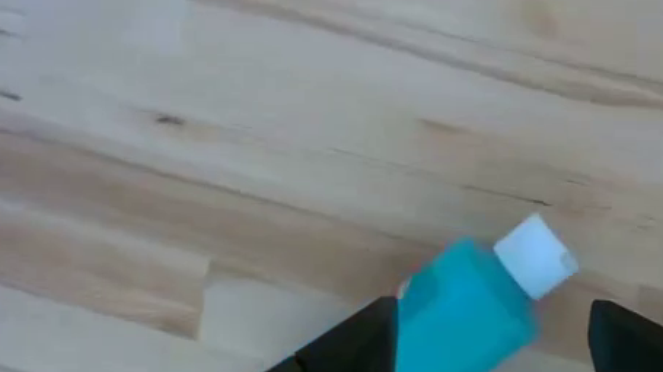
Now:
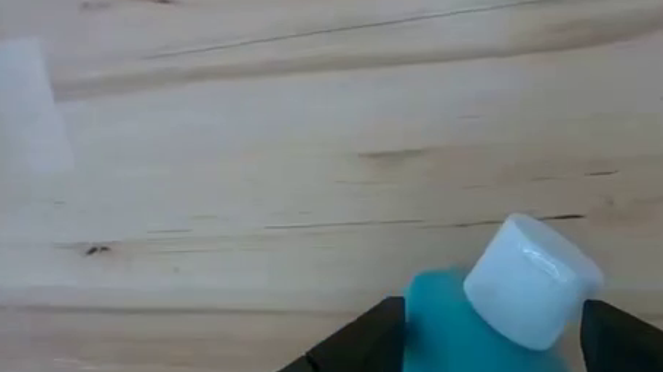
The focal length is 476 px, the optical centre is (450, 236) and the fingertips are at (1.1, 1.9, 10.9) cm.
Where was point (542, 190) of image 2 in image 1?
[531, 181]
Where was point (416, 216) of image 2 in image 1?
[445, 174]
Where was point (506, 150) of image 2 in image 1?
[517, 148]
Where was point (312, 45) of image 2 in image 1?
[399, 32]
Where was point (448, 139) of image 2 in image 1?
[482, 128]
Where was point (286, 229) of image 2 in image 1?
[345, 154]
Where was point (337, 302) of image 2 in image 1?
[375, 220]
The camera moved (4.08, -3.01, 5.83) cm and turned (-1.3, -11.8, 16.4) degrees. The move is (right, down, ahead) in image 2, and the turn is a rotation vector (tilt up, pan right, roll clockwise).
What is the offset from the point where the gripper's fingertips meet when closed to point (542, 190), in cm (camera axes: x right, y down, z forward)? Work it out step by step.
Match in image 1: (531, 181)
Lens distortion: small
Corrected for the turn = (531, 181) rotated by (1.3, 11.8, -16.4) degrees = (614, 130)
Parallax in x = 614 − 542 = 72 px
Pixels from centre = 614 − 450 = 164 px
Depth = (focal length × move right − pixels from centre × move ahead) ÷ parallax = (476 × 4.08 − 164 × 5.83) ÷ 72 = (1942.08 − 956.12) ÷ 72 = 985.96 ÷ 72 = 13.7 cm
Right of the camera = (x − centre x) × depth ÷ focal length = (542 − 450) × 13.7 ÷ 476 = 2.6 cm
Down from the camera = (y − centre y) × depth ÷ focal length = (190 − 236) × 13.7 ÷ 476 = -1.3 cm
From the fingertips = (right, down, depth) − fingertips = (2.6, -1.3, 13.7) − (1.1, 1.9, 10.9) = (1.5, -3.2, 2.8) cm
Between the fingers? no
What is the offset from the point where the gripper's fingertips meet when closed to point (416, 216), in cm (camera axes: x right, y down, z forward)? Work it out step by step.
Match in image 1: (445, 174)
Lens distortion: small
Corrected for the turn = (445, 174) rotated by (1.3, 11.8, -16.4) degrees = (524, 152)
Parallax in x = 524 − 416 = 108 px
Pixels from centre = 524 − 450 = 74 px
Depth = (focal length × move right − pixels from centre × move ahead) ÷ parallax = (476 × 4.08 − 74 × 5.83) ÷ 108 = (1942.08 − 431.42) ÷ 108 = 1510.66 ÷ 108 = 14.0 cm
Right of the camera = (x − centre x) × depth ÷ focal length = (416 − 450) × 14.0 ÷ 476 = -1.0 cm
Down from the camera = (y − centre y) × depth ÷ focal length = (216 − 236) × 14.0 ÷ 476 = -0.6 cm
From the fingertips = (right, down, depth) − fingertips = (-1.0, -0.6, 14.0) − (1.1, 1.9, 10.9) = (-2.1, -2.5, 3.1) cm
Between the fingers? no
